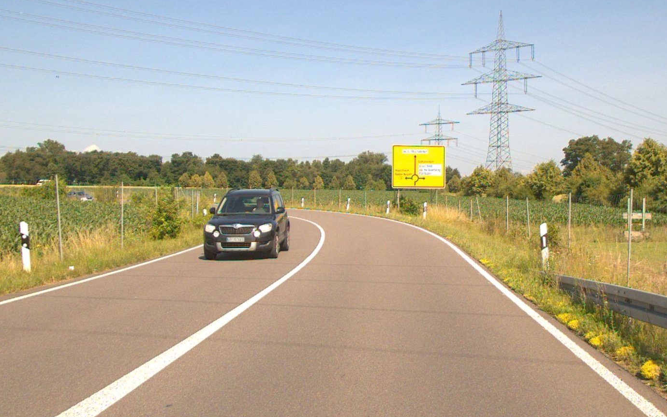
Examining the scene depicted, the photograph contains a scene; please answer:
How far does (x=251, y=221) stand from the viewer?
19.4 metres

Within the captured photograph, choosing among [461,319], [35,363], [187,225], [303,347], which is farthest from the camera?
[187,225]

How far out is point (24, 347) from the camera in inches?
315

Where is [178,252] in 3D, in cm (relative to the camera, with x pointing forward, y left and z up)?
(2195, 429, -115)

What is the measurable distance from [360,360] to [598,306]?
399 cm

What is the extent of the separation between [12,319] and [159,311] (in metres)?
1.75

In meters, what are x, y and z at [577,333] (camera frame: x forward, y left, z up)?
(8.60, -2.72, -1.32)

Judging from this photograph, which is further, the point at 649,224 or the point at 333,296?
the point at 649,224

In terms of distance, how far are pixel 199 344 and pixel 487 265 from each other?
9441 millimetres

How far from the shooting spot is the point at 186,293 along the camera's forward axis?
12232mm

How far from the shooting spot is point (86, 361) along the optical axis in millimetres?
7177

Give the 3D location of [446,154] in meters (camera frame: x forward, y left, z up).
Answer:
(49.89, -7.25, 3.35)

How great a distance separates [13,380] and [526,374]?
14.0ft

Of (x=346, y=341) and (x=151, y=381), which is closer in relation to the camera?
(x=151, y=381)

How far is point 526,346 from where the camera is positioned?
787 cm

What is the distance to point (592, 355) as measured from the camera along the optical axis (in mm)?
7420

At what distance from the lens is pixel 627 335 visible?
8.13 metres

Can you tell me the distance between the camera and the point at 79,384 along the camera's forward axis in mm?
6349

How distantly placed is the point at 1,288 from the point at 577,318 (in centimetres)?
883

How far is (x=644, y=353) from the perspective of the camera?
24.4ft

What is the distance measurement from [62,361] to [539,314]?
5.74m

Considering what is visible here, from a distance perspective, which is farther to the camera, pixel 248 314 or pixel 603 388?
pixel 248 314

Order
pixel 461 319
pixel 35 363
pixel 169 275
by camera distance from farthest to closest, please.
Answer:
pixel 169 275 > pixel 461 319 > pixel 35 363
